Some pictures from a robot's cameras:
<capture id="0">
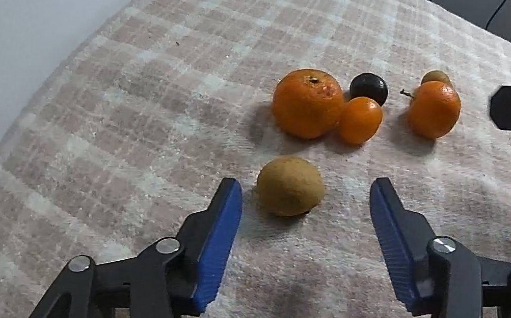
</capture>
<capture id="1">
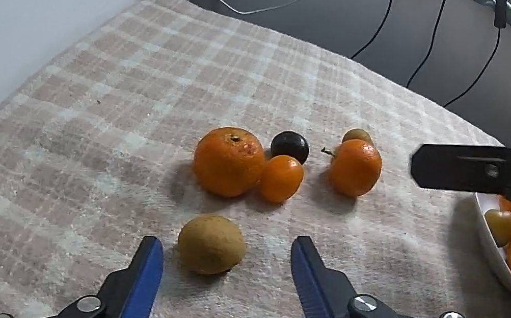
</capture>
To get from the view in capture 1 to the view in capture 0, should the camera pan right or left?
left

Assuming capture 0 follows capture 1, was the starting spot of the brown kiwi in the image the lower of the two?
yes

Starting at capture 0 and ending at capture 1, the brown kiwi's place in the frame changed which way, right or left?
left

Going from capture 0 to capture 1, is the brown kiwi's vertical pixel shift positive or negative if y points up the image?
negative

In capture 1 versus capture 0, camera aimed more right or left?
right

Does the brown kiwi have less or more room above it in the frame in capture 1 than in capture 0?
more

